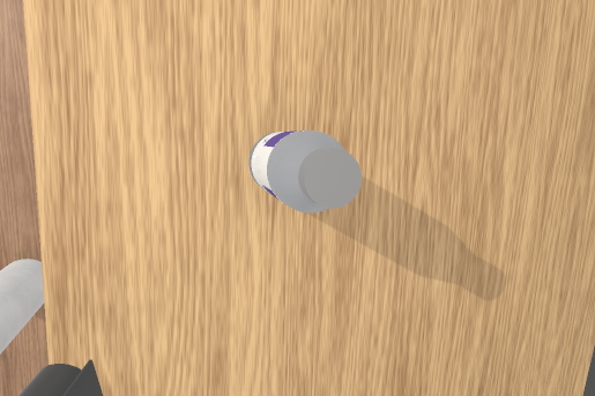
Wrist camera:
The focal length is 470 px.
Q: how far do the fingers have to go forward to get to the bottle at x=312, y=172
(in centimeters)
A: 14.5cm
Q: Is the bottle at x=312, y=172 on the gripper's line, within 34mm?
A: Yes
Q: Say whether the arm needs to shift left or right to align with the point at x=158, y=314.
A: Left
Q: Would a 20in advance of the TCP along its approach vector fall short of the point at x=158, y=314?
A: No
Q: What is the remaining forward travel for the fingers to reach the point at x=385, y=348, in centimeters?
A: 27.3cm
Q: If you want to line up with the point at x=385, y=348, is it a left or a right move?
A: Right
